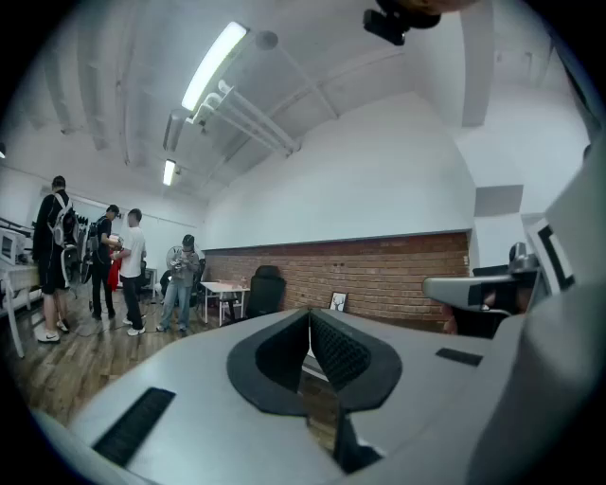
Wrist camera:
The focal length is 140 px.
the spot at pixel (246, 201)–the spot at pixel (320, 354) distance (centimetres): 266
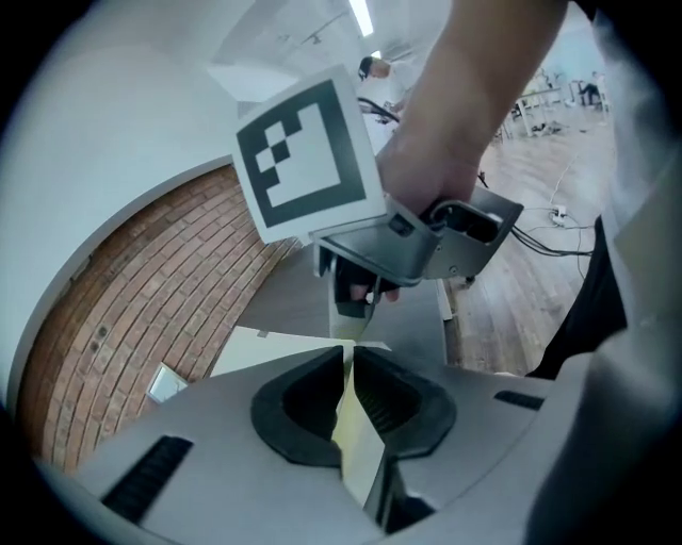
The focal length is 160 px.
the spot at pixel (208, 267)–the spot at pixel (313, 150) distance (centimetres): 80
